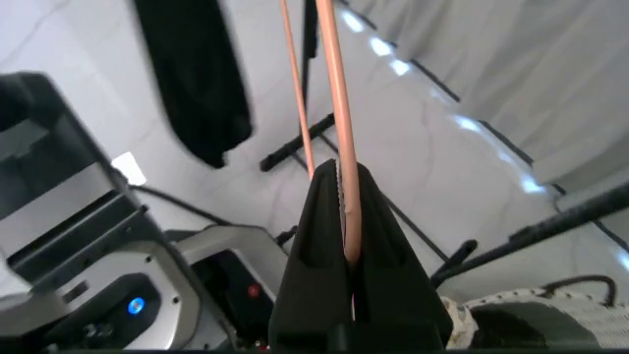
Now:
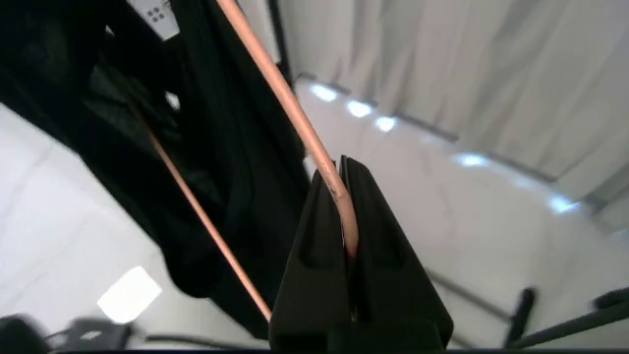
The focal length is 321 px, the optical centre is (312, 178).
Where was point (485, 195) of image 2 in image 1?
[466, 157]
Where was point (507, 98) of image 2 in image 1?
[518, 71]
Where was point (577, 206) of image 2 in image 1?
[542, 189]
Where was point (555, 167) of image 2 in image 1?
[536, 151]
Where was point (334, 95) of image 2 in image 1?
[361, 27]
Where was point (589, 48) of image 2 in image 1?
[608, 36]
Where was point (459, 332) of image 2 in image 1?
hidden
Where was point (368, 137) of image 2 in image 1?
[379, 75]
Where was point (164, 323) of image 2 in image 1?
[149, 179]
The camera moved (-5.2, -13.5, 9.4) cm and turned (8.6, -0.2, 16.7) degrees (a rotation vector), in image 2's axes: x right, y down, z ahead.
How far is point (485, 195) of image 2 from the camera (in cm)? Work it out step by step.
In image 1: (466, 157)
Lens distortion: small
Corrected for the turn = (466, 157) rotated by (-8.6, 0.2, -16.7) degrees = (460, 161)
Shift in y = 161 - 195 = -34 px
Pixels from centre = 161 - 178 = -17 px
Depth = (focal length * move down - pixels from centre * move ahead) / shift = (321 * (-13.5) - (-17) * 9.4) / (-34) = (-4333.5 - (-159.8)) / (-34) = -4173.7 / (-34) = 122.8 cm
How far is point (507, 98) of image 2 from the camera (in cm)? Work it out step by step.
In image 1: (518, 71)
Lens distortion: small
Corrected for the turn = (518, 71) rotated by (-8.6, 0.2, -16.7) degrees = (478, 70)
Shift in x = 478 - 507 = -29 px
Pixels from centre = 478 - 312 = 166 px
Depth = (focal length * move right - pixels from centre * move ahead) / shift = (321 * (-5.2) - 166 * 9.4) / (-29) = (-1669.2 - 1560.4) / (-29) = -3229.6 / (-29) = 111.4 cm
